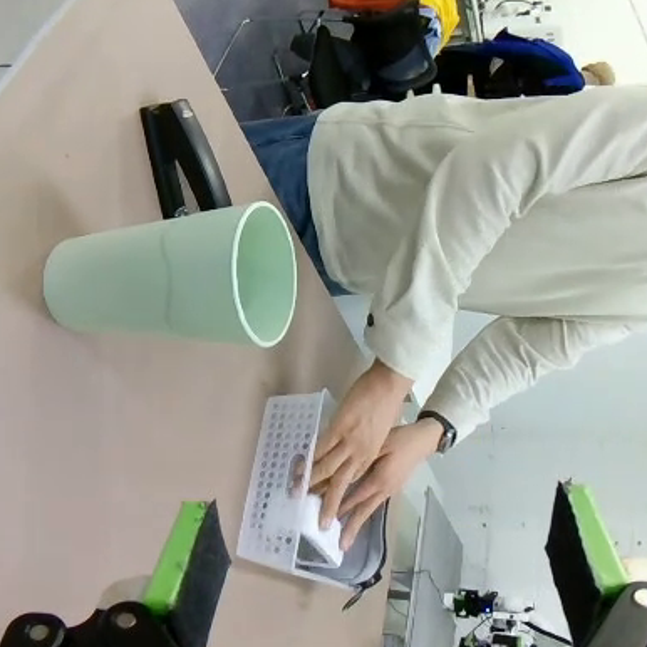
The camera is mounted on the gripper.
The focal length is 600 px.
Does the pale green cup fit in 200 mm of space side to side? (Y/N)

Y

